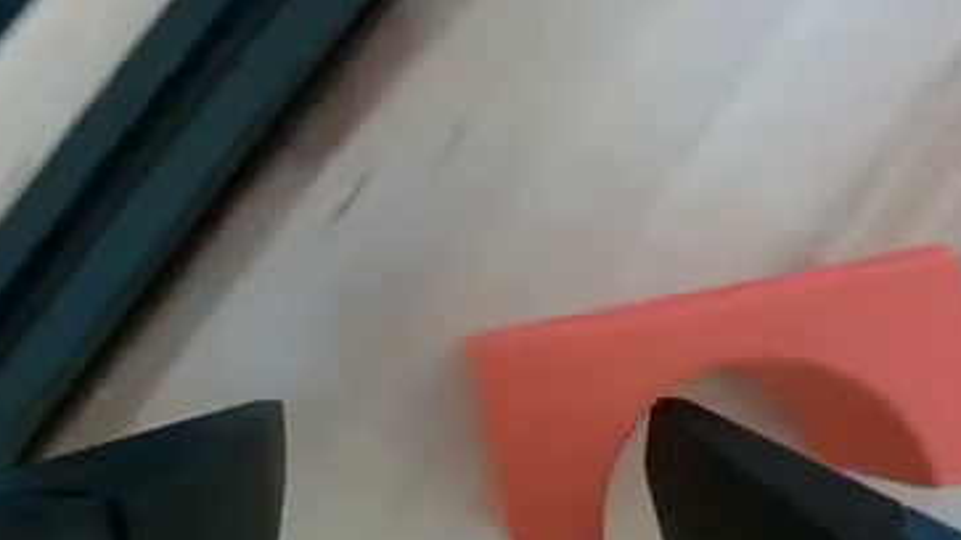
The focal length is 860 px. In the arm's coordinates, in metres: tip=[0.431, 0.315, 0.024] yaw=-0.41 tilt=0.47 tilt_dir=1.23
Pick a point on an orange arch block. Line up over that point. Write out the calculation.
Orange arch block: pixel (848, 337)
Spot straight below the gripper: (469, 440)
Error right in the picture ≈ 0.043 m
Error up in the picture ≈ 0.011 m
Picture right, in the arm's axes = (cos(yaw), sin(yaw)) = (cos(-0.41), sin(-0.41)) = (0.917, -0.399)
Picture up, in the arm's axes = (-sin(yaw), cos(yaw)) = (0.399, 0.917)
Move = error right · picture right + error up · picture up = 0.043 · (0.917, -0.399) + 0.011 · (0.399, 0.917) = (0.044, -0.007) m
Target = tip + move = (0.431, 0.315) + (0.044, -0.007) = (0.475, 0.308) m
Length of the move = √(0.044² + (-0.007)²) = 0.045 m
Lined up before the move (within 0.02 m)? 0.045 ≥ 0.02, so no
